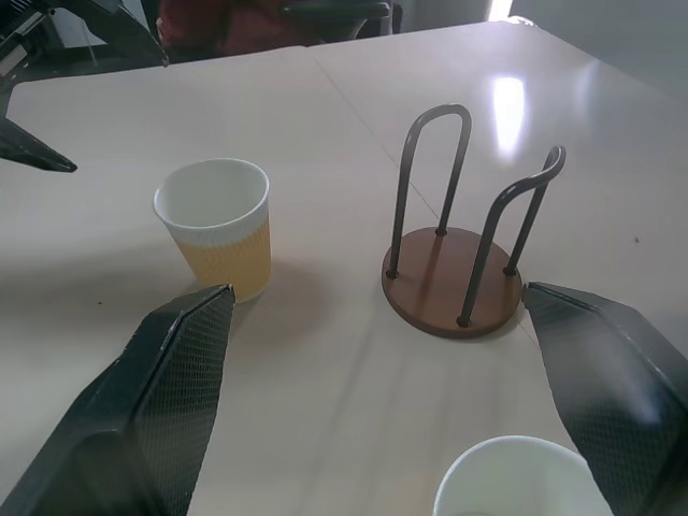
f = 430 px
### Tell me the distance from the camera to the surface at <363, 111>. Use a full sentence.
The distance from the camera to the surface at <363, 111> is 515 mm.

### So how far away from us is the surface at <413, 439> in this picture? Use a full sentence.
From the viewpoint of this photo, the surface at <413, 439> is 246 mm away.

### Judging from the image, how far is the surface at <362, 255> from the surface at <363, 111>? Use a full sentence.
Taking depth into account, the surface at <362, 255> and the surface at <363, 111> are 244 mm apart.

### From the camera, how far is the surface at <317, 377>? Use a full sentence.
The camera sees the surface at <317, 377> at a depth of 273 mm.

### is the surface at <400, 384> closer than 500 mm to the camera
yes

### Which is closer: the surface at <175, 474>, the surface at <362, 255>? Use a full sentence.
Comparing how far the surface at <175, 474> and the surface at <362, 255> are from the camera, the nearer is the surface at <175, 474>.

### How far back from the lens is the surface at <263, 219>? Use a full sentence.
In camera coordinates, the surface at <263, 219> has a depth of 272 mm.

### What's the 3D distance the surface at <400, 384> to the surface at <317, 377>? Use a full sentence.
As the crow flies, the surface at <400, 384> to the surface at <317, 377> is 53 mm.

